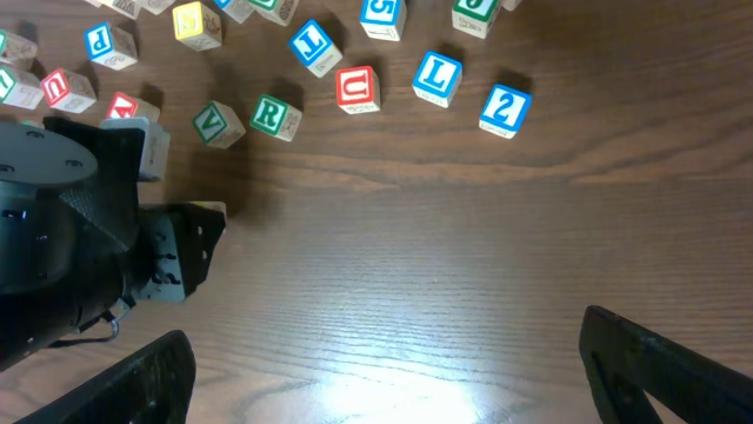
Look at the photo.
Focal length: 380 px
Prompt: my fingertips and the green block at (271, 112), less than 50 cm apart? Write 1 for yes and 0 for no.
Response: 1

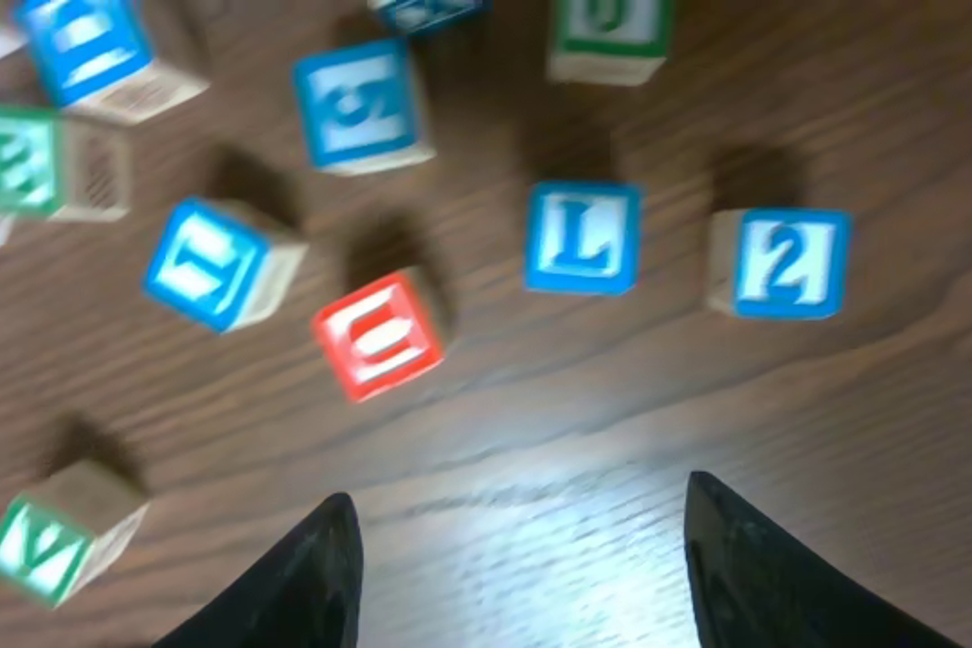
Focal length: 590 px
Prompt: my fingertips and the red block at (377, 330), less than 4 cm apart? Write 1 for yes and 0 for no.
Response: 0

